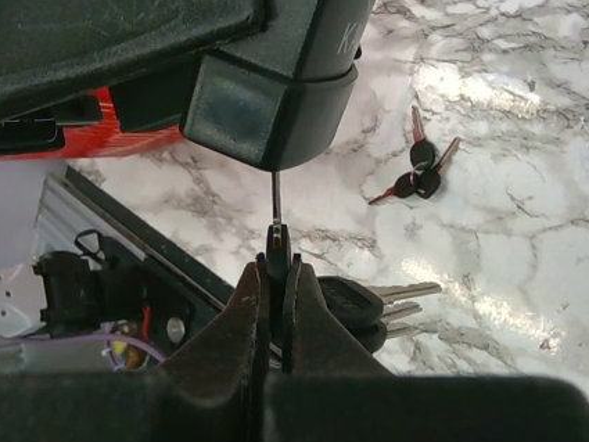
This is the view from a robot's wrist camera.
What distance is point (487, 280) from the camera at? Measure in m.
0.405 m
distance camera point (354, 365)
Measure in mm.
79 mm
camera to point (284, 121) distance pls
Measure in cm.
9.1 cm
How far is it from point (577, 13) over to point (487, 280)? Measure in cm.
19.9 cm
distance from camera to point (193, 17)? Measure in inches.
3.3 in
